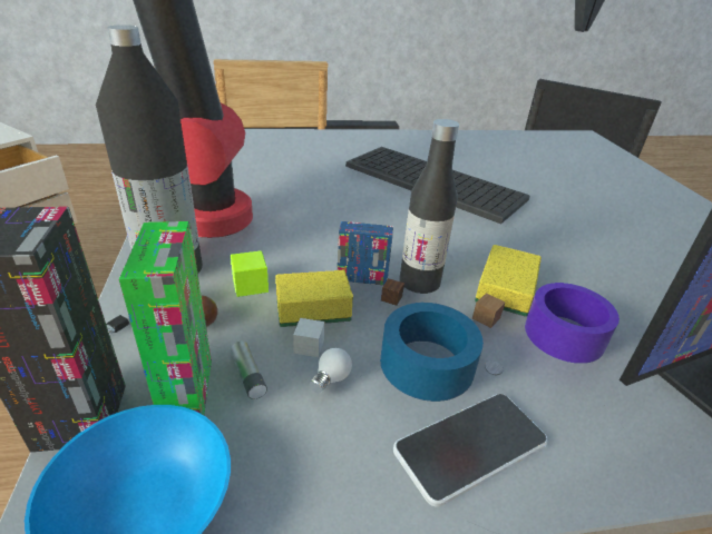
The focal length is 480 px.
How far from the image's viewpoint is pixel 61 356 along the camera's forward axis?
376 millimetres

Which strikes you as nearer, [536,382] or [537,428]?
[537,428]

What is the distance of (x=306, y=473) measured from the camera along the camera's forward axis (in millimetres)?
432

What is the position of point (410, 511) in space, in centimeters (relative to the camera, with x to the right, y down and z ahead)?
(4.7, 21.0, 40.9)

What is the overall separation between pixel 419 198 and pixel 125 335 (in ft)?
1.283

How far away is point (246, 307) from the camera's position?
2.028 feet

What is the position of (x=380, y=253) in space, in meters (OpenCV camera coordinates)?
(0.033, -0.019, 0.645)

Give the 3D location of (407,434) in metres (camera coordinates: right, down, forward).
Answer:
(0.051, 0.167, 0.473)

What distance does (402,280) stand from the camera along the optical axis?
0.674 meters

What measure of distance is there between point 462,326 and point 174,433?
0.317 metres

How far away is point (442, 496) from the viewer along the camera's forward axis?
16.25 inches

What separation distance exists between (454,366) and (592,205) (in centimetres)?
61.9

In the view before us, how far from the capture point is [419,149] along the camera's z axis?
113.1 cm

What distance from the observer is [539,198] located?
945mm

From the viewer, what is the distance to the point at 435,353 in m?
0.569

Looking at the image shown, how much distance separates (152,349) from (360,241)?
0.313m

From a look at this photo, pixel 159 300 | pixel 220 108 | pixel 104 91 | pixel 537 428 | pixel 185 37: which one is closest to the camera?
pixel 159 300

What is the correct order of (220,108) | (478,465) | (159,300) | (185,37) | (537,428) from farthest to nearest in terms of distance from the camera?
(220,108), (185,37), (537,428), (478,465), (159,300)

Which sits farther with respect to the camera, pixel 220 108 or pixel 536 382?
pixel 220 108

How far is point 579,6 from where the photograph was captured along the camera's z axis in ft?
1.880

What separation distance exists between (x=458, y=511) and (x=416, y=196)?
1.161 ft

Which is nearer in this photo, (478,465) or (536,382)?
(478,465)

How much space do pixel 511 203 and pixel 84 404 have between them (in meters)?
0.744
